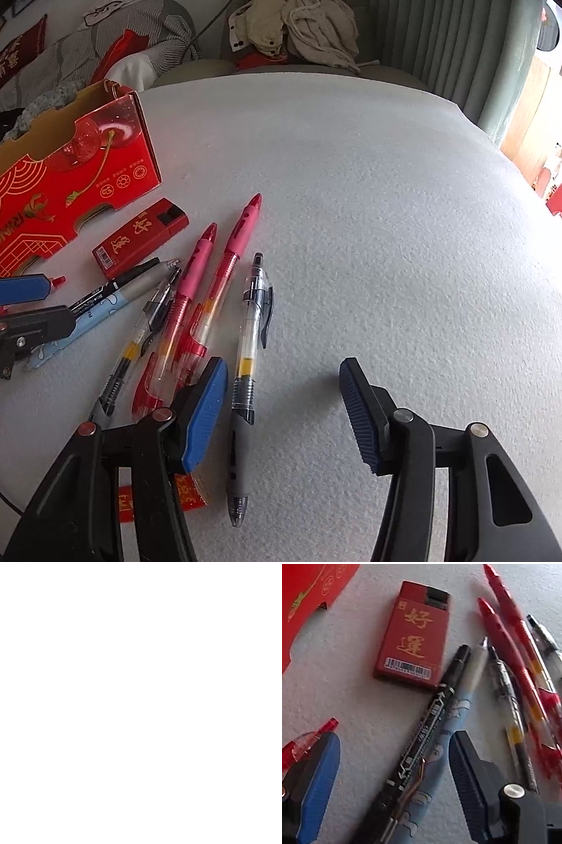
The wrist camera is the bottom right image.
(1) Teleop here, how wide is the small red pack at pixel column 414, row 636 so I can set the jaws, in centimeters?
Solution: 3.4 cm.
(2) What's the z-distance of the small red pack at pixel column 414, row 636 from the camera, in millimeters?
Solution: 152 mm.
